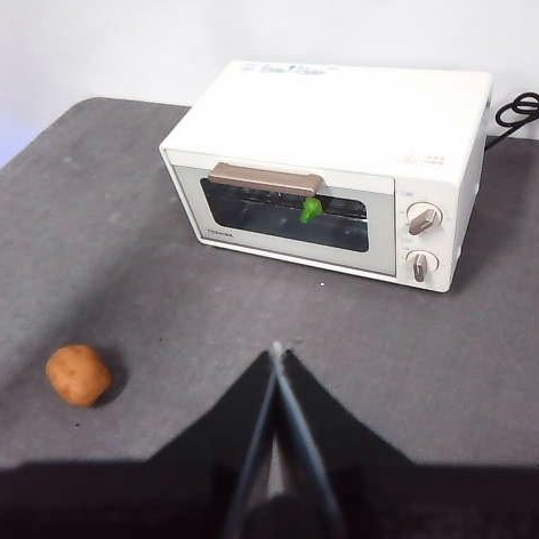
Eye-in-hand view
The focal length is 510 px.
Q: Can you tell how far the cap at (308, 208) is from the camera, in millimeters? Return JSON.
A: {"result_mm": 625}
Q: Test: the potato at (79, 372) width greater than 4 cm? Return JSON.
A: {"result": true}
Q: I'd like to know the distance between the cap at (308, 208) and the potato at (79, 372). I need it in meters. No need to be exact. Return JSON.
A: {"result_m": 0.34}
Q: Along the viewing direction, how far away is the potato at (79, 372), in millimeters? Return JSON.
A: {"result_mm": 613}
